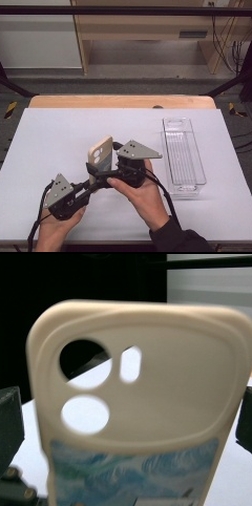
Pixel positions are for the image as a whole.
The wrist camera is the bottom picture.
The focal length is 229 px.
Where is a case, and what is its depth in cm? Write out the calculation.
Location: (160, 390)
Opposite edges: (36, 403), (238, 403)
Apparent size = 238 - 36 = 202 px
True size ≈ 6.6 cm
Depth = focal length * true size / apparent size = 229 * 6.6 / 202 = 7.5 cm
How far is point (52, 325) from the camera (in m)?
0.063
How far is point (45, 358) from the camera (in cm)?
6.7
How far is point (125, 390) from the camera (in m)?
0.072
